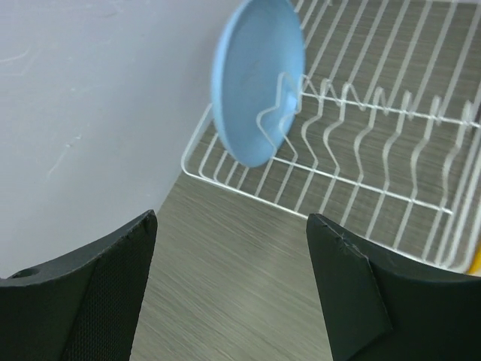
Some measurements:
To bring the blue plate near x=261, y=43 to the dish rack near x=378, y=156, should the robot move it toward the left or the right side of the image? right
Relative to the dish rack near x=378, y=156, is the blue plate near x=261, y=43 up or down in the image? up
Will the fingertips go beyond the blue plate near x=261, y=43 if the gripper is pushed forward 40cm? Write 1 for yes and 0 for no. 1
